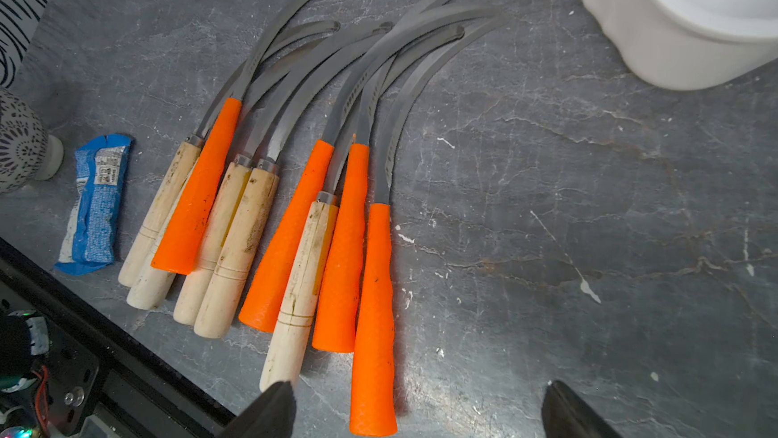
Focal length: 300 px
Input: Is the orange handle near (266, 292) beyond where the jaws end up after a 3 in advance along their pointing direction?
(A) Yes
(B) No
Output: A
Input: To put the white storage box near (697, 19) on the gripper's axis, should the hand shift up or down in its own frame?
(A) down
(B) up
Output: B
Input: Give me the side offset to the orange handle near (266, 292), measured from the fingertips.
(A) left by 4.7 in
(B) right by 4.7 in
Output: A
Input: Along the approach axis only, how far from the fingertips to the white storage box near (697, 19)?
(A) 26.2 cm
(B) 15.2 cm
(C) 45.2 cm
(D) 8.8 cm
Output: D
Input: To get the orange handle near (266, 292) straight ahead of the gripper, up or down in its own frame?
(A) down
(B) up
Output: A
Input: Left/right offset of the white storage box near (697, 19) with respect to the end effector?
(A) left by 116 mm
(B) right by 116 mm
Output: B
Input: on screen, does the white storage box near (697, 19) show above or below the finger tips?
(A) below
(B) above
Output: B
